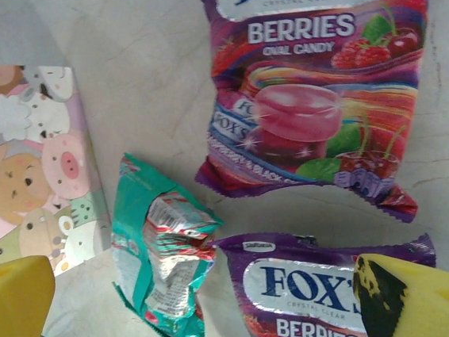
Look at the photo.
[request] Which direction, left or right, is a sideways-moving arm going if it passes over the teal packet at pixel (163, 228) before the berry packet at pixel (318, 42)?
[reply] right
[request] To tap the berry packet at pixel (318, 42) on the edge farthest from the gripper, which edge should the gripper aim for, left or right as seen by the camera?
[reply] right
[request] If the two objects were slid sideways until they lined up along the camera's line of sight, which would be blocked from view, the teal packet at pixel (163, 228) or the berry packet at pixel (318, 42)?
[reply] the teal packet
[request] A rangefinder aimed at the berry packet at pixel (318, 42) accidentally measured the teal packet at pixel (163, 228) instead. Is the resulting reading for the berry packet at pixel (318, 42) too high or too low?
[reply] too high
